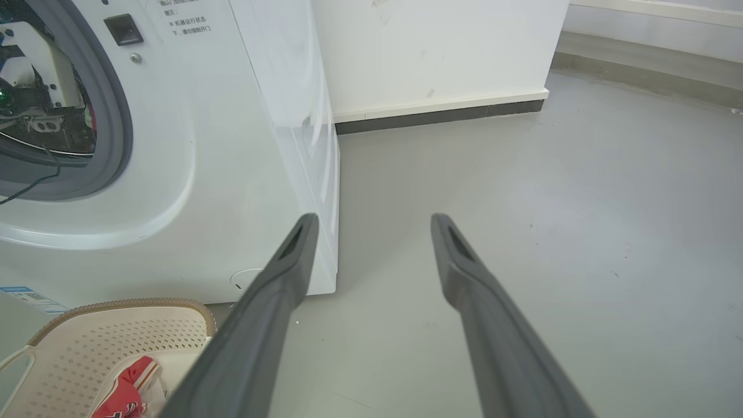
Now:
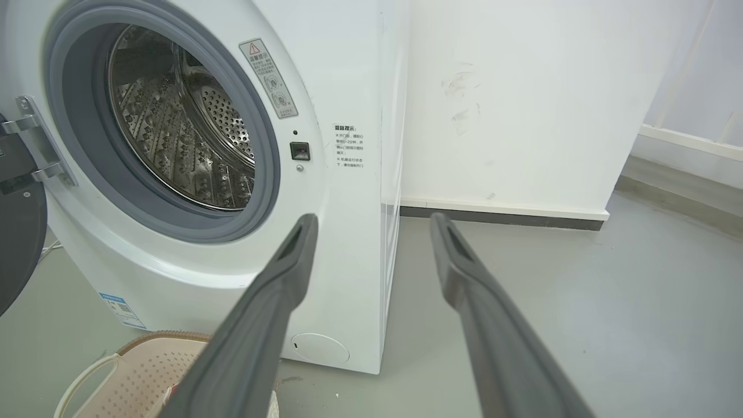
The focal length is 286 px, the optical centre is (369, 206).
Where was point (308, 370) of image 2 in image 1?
hidden
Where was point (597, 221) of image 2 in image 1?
[537, 101]
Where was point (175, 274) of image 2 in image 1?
[62, 243]
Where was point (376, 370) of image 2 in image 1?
[332, 289]
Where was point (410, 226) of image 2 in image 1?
[350, 144]
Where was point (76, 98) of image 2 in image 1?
out of view
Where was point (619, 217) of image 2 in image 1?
[558, 93]
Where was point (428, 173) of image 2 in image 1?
[357, 77]
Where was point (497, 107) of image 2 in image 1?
out of view
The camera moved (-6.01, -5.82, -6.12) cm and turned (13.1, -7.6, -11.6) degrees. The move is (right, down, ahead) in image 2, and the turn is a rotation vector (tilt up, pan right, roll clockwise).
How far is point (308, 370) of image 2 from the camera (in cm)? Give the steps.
In image 1: hidden, so can't triangulate
Estimated depth ≈ 60.0 cm
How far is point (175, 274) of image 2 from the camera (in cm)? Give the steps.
In image 1: (62, 243)
Lens distortion: too large to triangulate
Estimated depth ≈ 50.4 cm
